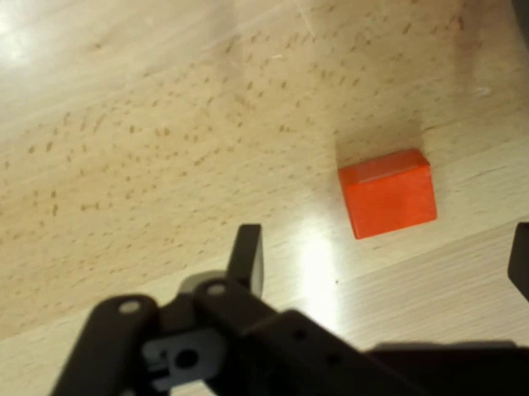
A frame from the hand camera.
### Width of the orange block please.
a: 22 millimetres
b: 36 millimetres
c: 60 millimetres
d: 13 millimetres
b

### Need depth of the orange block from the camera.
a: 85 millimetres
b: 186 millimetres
b

